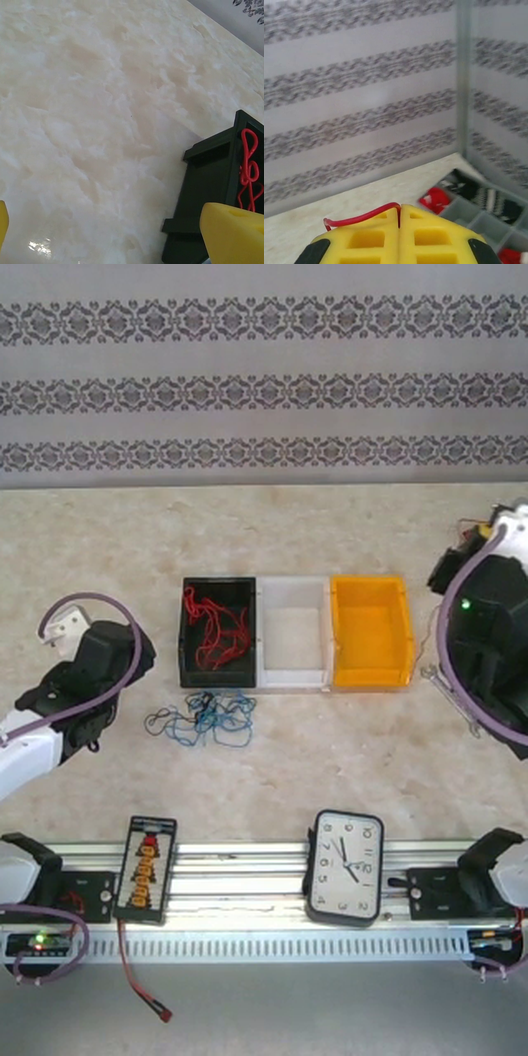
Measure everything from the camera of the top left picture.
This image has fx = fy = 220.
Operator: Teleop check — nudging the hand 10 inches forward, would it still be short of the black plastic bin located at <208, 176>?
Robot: No
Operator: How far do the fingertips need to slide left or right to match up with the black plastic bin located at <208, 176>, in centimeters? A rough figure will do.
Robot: Right 11 centimeters
